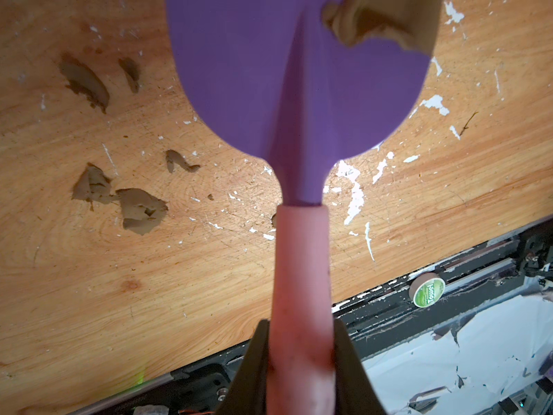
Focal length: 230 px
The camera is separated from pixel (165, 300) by 23cm.
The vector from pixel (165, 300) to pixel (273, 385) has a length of 20cm.
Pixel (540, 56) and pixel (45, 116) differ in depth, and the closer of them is pixel (45, 116).
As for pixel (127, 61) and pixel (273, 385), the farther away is pixel (127, 61).
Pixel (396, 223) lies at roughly 23cm from the camera.
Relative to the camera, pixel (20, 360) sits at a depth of 23cm.
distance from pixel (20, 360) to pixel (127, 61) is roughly 26cm
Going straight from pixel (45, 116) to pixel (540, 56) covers 38cm.
